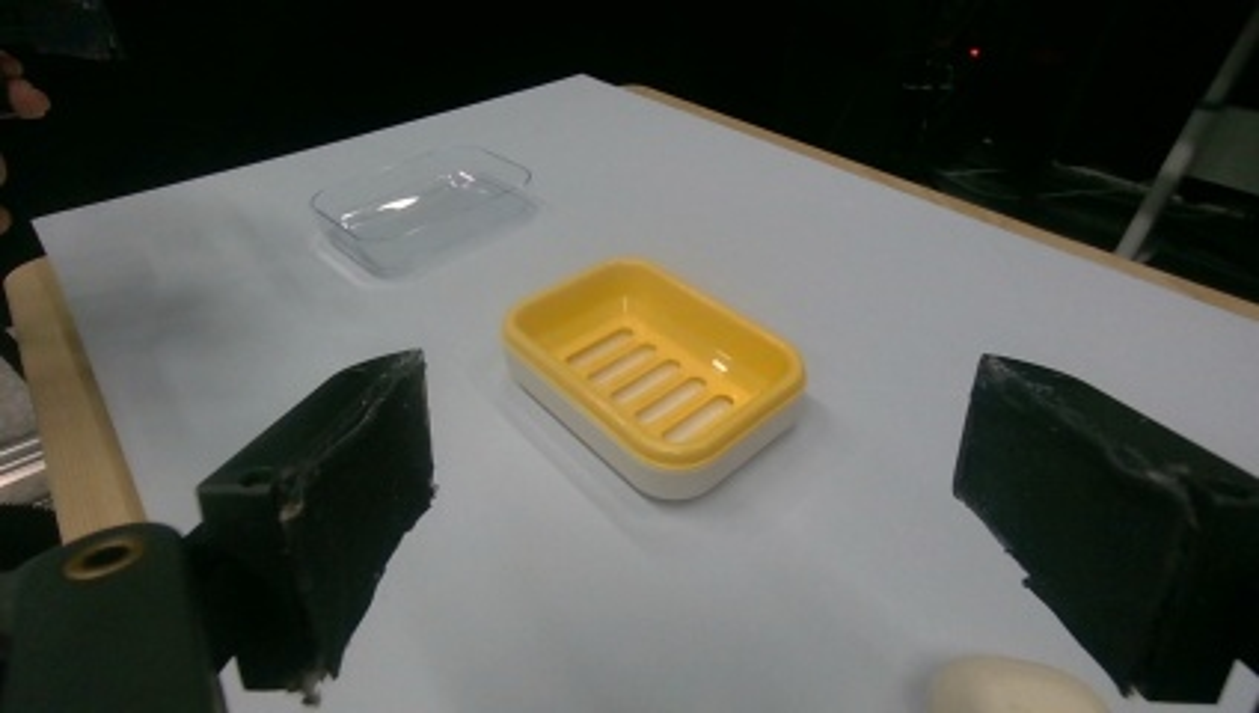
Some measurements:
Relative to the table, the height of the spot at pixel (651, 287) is 0.030m.
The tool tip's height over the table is 0.147m.
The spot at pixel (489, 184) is 0.000m above the table.
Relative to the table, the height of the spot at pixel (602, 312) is 0.018m.
